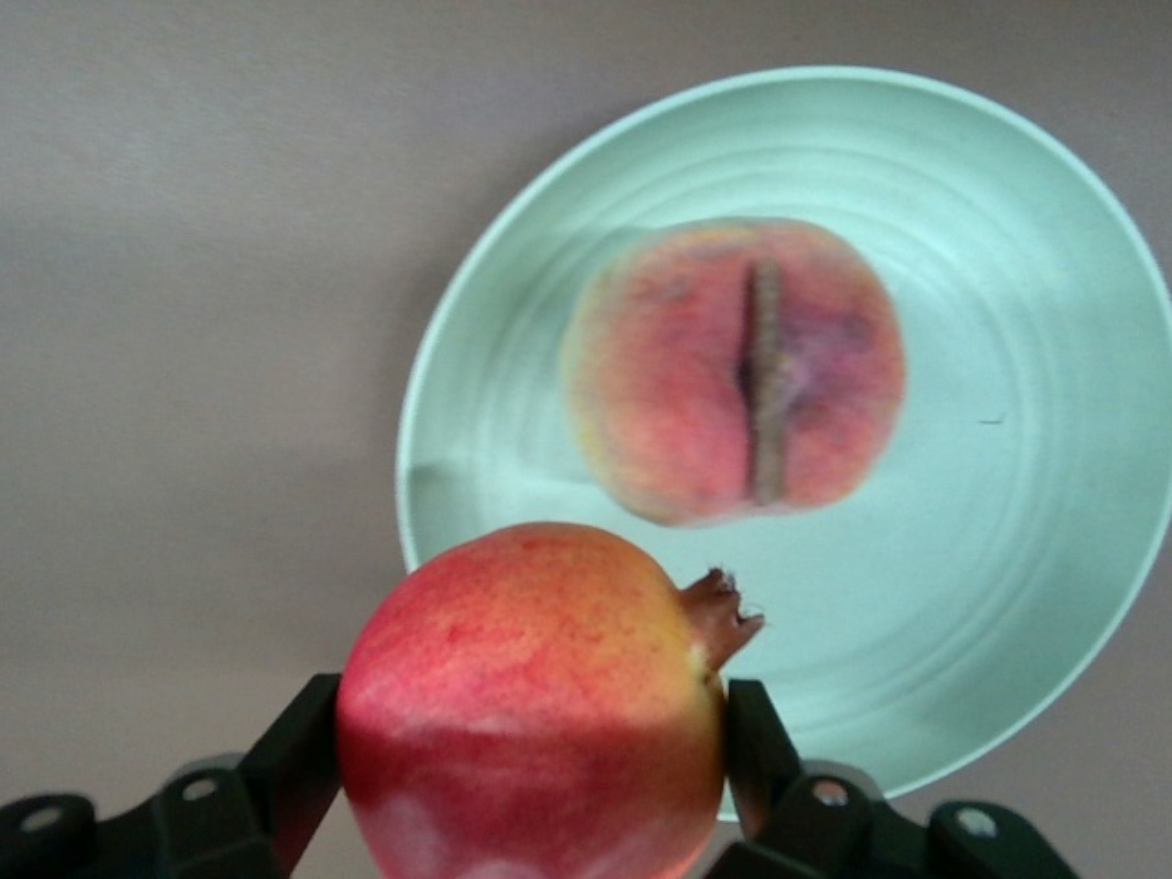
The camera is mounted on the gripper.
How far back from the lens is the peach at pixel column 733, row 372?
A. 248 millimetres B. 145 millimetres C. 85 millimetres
B
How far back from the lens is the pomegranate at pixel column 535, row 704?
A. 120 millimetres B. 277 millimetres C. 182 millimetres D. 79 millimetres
A
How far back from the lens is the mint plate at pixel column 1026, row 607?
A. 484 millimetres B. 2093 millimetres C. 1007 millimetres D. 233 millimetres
D
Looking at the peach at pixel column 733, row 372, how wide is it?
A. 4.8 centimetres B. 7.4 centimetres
B
